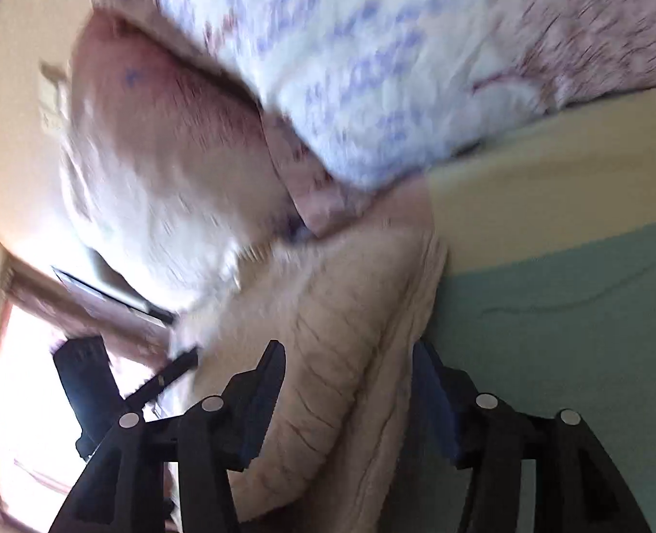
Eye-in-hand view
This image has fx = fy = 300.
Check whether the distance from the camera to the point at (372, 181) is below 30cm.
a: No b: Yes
b

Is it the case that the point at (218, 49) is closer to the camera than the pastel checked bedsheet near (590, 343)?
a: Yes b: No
b

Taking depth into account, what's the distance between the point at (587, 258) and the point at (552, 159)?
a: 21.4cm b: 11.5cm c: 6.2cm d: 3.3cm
c

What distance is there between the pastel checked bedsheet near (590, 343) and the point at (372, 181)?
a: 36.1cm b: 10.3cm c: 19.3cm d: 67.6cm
c

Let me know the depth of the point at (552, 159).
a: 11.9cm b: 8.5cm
a

